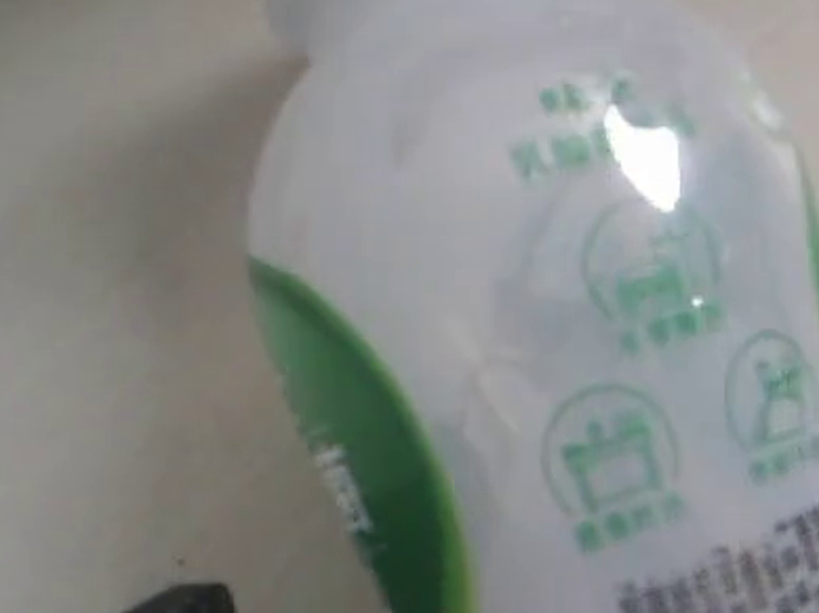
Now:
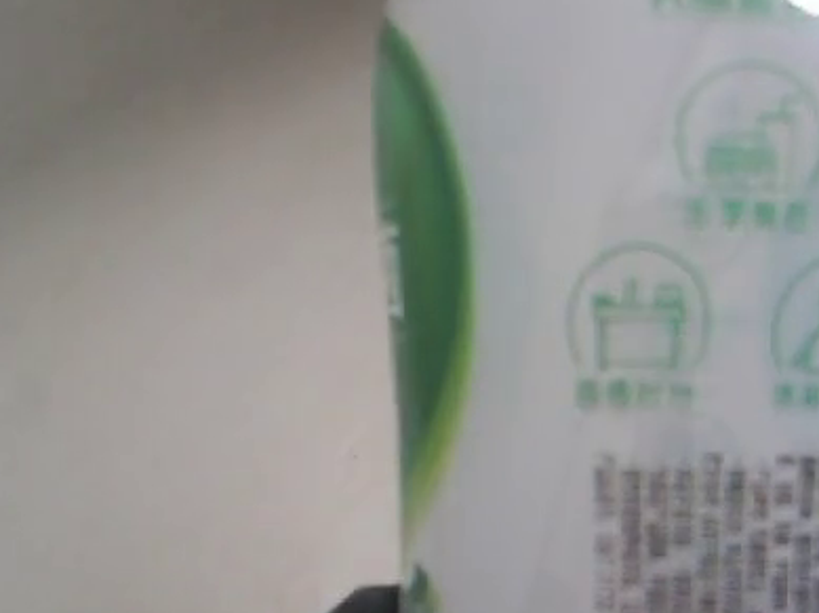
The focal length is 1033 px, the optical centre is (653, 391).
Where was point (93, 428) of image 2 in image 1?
out of view
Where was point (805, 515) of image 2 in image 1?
moved
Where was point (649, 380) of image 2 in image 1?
moved
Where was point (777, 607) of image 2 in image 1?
moved
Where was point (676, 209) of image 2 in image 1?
moved
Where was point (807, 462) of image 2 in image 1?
moved
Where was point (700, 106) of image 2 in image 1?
moved
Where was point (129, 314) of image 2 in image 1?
out of view
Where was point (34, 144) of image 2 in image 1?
out of view
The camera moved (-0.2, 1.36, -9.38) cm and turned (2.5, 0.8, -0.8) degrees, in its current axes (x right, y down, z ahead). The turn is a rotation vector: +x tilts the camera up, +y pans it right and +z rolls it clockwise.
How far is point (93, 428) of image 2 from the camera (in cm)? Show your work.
Same point in image 1: out of view, so can't triangulate
Estimated depth ≈ 23.5 cm
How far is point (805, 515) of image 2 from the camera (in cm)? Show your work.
Same point in image 1: it moved, so can't triangulate
Estimated depth ≈ 8.9 cm
